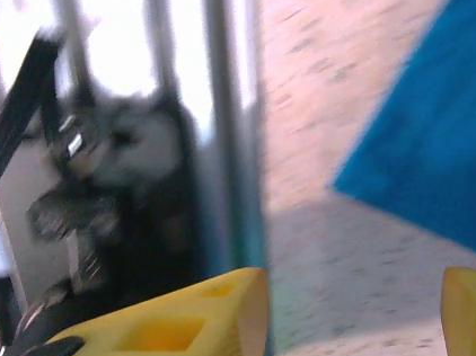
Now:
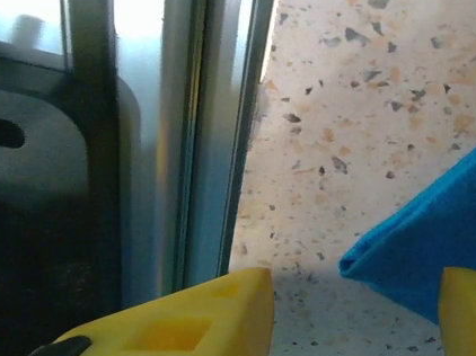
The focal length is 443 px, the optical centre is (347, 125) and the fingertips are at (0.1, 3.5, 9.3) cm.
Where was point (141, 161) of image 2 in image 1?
[203, 154]
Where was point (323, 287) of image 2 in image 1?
[333, 210]
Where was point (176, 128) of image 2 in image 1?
[220, 133]
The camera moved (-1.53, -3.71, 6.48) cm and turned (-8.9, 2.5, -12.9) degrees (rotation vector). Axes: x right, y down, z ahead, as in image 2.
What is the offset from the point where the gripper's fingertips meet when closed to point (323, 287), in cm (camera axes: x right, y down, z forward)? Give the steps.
Same point in image 1: (333, 210)
Lens distortion: small
Corrected for the turn = (333, 210) rotated by (8.9, -2.5, 12.9) degrees = (303, 134)
Shift in y = 134 - 287 = -153 px
Pixels from centre = 134 - 125 = 9 px
Depth = (focal length * move down - pixels from centre * move ahead) / shift = (443 * (-3.71) - 9 * 6.48) / (-153) = (-1643.53 - 58.32) / (-153) = -1701.85 / (-153) = 11.1 cm
Right of the camera = (x - centre x) * depth / focal length = (323 - 347) * 11.1 / 443 = -0.6 cm
Down from the camera = (y - centre y) * depth / focal length = (287 - 125) * 11.1 / 443 = 4.1 cm
Offset = (right, down, depth) - fingertips = (-0.6, 4.1, 11.1) - (0.1, 3.5, 9.3) = (-0.7, 0.6, 1.8) cm
Would closing now pinch that exact spot? maybe
